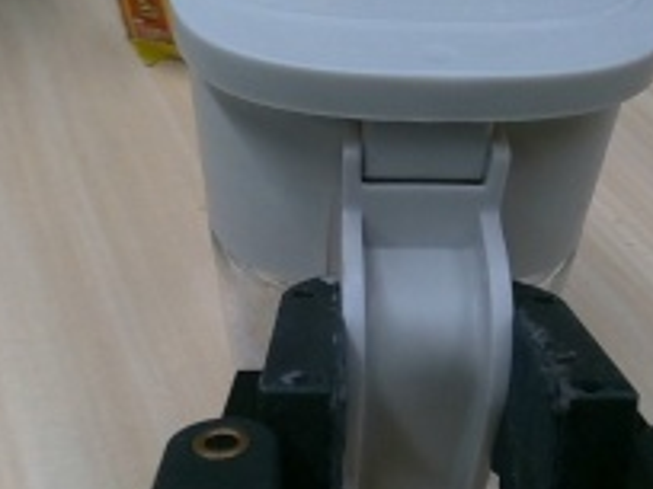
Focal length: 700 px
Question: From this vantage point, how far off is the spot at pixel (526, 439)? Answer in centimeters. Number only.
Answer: 8

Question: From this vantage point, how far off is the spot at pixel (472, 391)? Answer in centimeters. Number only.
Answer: 9

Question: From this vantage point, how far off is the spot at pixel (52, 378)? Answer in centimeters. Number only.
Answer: 19

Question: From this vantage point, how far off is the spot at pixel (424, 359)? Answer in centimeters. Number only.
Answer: 9

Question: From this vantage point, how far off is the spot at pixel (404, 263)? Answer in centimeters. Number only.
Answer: 9

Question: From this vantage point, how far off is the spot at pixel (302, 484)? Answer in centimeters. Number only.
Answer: 7

